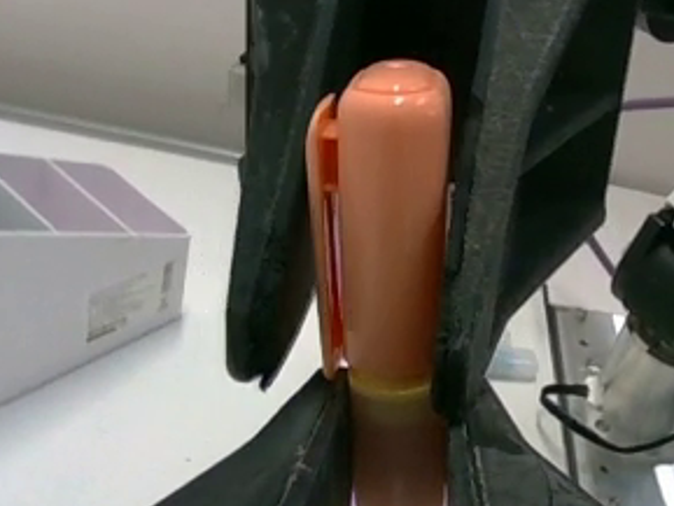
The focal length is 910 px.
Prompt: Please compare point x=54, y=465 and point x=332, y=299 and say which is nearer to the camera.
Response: It looks like point x=332, y=299 is nearer.

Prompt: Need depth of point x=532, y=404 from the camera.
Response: About 0.622 m.

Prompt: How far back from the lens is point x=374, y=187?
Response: Approximately 0.115 m.

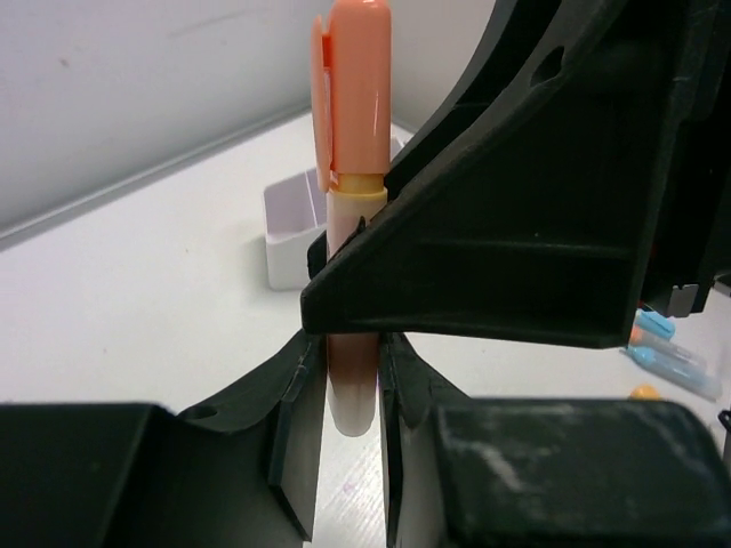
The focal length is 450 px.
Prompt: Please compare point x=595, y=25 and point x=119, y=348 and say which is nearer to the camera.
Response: It looks like point x=595, y=25 is nearer.

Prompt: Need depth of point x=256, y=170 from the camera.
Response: About 0.624 m.

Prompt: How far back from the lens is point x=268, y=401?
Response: Approximately 0.081 m.

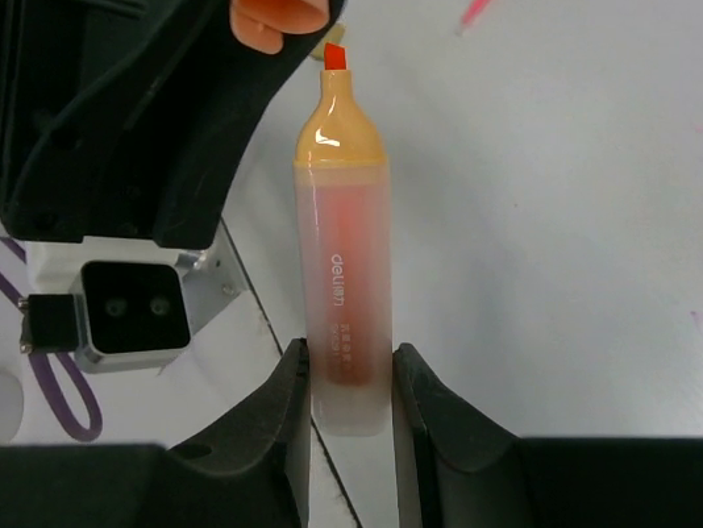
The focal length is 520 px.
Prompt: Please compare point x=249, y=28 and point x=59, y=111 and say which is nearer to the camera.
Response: It looks like point x=249, y=28 is nearer.

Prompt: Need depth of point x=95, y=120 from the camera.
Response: About 0.149 m.

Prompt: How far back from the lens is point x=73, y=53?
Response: Approximately 0.158 m.

